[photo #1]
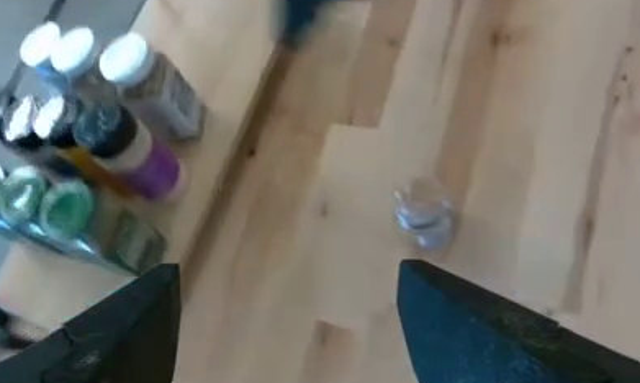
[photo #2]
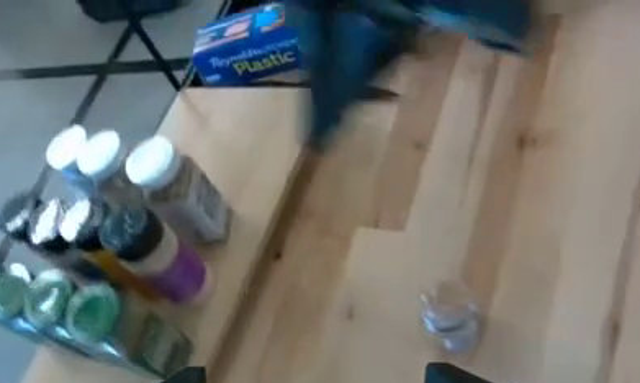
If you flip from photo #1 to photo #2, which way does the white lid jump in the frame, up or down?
Down

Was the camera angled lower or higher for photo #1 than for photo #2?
Lower

